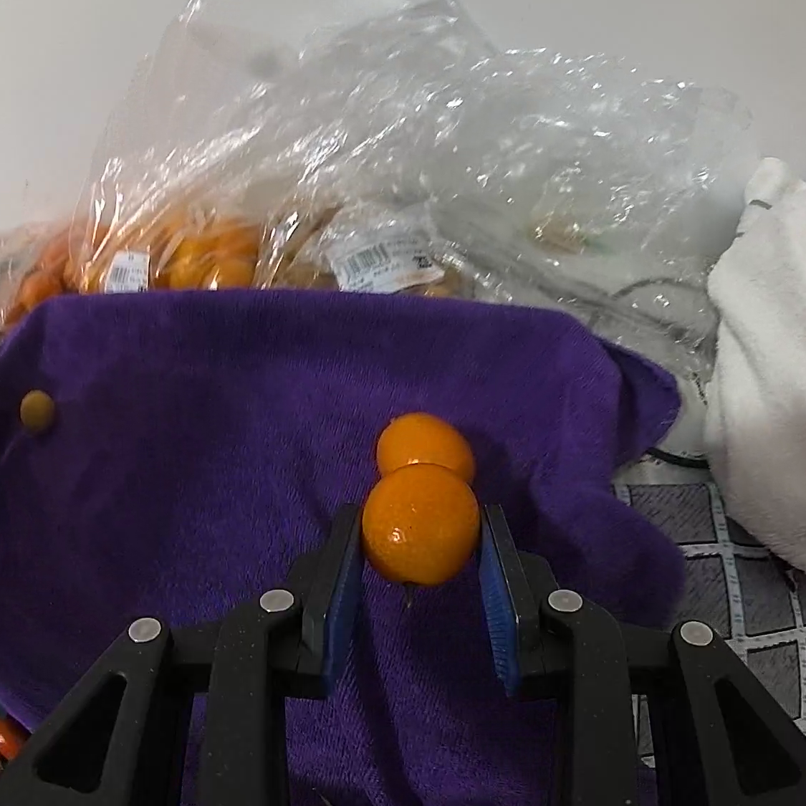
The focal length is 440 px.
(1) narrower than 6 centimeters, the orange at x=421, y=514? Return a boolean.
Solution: True
